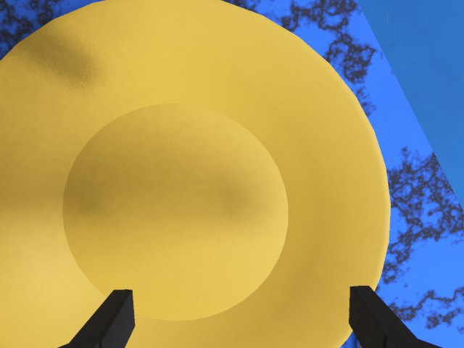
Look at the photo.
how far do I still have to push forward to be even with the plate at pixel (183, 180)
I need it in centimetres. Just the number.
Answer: 6.7
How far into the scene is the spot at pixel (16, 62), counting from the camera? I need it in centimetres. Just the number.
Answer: 14.4
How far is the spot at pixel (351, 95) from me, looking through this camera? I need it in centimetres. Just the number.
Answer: 14.9
